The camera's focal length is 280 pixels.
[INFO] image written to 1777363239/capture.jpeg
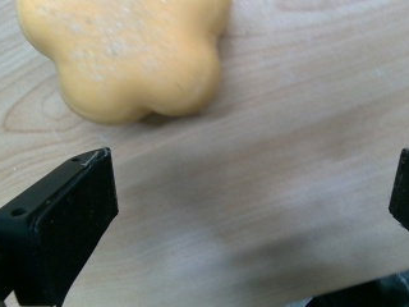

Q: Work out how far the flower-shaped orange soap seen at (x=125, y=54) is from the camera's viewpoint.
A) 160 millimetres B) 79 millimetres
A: B
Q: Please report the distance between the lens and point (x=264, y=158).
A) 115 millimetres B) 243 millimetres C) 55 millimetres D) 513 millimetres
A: A
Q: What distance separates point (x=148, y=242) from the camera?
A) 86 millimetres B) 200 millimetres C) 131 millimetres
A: C
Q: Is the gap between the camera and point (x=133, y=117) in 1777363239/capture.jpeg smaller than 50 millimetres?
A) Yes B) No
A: B
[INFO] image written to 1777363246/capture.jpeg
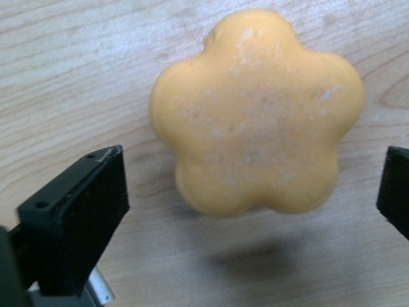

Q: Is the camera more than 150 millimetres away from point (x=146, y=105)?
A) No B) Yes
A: A
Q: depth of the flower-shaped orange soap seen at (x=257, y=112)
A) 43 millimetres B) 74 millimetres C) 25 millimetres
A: B
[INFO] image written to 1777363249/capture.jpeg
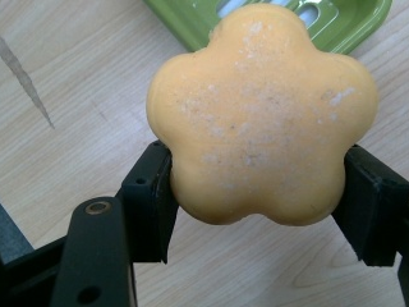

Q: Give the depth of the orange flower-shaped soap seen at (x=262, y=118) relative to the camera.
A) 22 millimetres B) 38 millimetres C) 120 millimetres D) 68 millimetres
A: D
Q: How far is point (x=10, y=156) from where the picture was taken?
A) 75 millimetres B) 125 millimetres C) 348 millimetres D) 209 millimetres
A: D
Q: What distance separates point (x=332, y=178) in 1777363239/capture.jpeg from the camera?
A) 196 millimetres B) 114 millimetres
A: B
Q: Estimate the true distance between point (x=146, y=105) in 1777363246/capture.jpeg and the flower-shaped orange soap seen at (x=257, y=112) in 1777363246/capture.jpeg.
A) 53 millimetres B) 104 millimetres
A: A
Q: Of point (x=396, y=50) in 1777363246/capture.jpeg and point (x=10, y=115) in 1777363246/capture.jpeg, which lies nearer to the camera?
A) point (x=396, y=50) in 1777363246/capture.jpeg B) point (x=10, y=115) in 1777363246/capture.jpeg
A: A
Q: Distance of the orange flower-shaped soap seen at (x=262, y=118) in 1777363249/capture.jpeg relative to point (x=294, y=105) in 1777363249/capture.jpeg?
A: 8 millimetres.
